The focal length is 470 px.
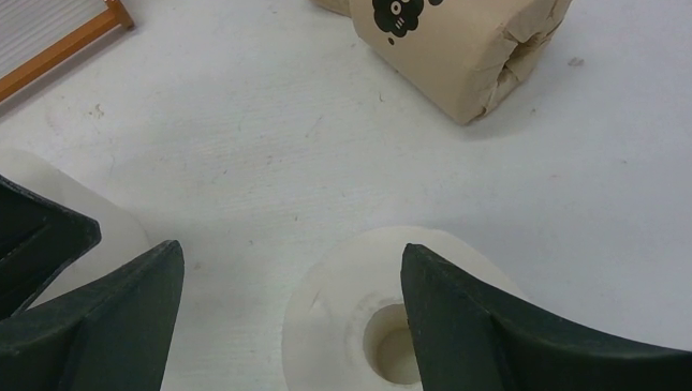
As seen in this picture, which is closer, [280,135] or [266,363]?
[266,363]

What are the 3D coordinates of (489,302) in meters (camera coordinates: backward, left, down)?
(-0.096, -0.029, 0.022)

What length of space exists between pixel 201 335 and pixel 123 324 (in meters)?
0.242

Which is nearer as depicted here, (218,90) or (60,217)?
(60,217)

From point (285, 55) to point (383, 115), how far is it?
10.6cm

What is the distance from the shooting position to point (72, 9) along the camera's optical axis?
45.3cm

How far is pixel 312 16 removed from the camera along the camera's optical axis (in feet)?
1.355

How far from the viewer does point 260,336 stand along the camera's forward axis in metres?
0.314

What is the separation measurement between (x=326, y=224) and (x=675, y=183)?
23.1cm

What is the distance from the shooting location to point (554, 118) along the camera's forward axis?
35.0 cm

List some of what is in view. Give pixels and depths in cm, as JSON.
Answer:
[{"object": "white roll", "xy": [330, 325], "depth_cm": 21.4}]

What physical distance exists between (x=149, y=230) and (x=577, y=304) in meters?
0.305

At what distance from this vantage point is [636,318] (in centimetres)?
29.5

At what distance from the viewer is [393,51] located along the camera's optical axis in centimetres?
32.5

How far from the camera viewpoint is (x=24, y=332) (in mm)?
72

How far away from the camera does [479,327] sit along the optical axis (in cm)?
8.8

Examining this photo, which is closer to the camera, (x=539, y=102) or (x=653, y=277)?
(x=653, y=277)

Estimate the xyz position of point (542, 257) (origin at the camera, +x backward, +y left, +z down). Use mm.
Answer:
(-315, -126, 40)
